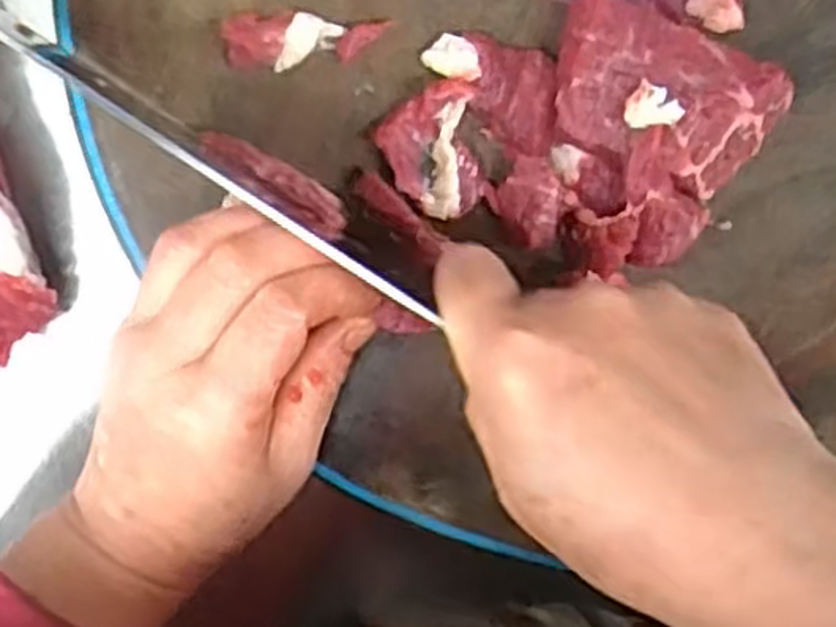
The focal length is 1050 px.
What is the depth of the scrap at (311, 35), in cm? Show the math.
Edge pixels: (218, 26), (388, 26)
Physical size ≈ 5.5 cm
Size in the image = 388 − 218 = 170 px
Distance from the camera = focal length × physical size / size in the image = 1050 × 5.5 / 170 = 34.0 cm
